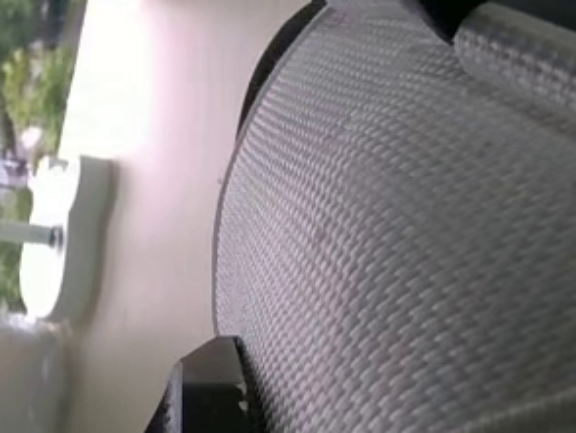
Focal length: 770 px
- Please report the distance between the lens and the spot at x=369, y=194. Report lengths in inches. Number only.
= 3.0
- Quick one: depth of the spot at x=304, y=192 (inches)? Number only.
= 3.5
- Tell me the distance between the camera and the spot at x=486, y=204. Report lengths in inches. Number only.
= 2.6
